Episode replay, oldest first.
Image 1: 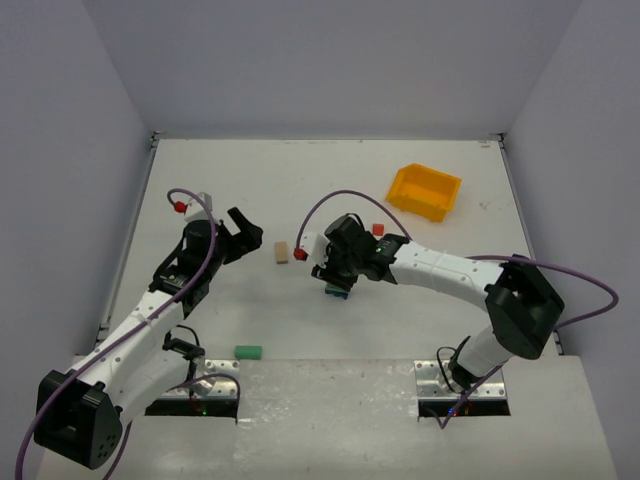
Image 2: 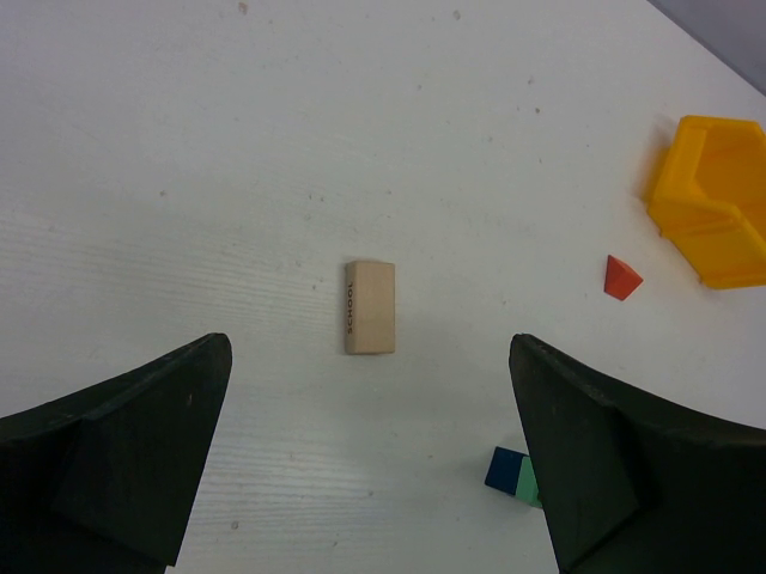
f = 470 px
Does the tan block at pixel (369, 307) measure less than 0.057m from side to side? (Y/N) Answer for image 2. Y
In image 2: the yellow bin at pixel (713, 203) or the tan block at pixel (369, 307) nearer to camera tan block
